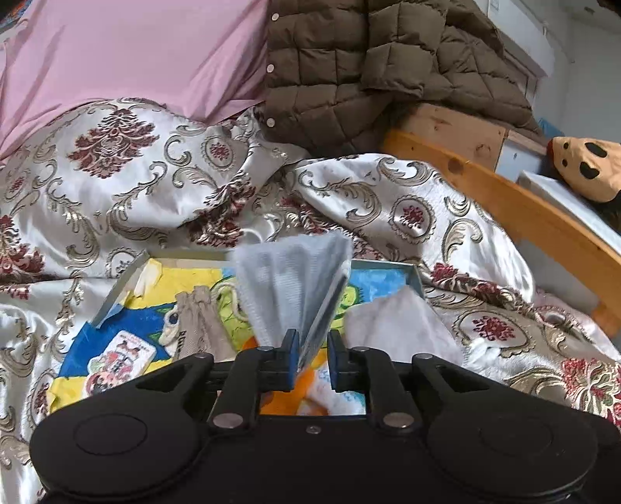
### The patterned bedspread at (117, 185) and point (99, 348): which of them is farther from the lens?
patterned bedspread at (117, 185)

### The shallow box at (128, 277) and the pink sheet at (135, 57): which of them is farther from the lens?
pink sheet

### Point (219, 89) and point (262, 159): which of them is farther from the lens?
point (219, 89)

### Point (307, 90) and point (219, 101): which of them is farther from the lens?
point (219, 101)

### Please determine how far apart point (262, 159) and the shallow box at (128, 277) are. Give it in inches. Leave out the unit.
11.1

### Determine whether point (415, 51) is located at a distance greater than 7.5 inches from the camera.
yes

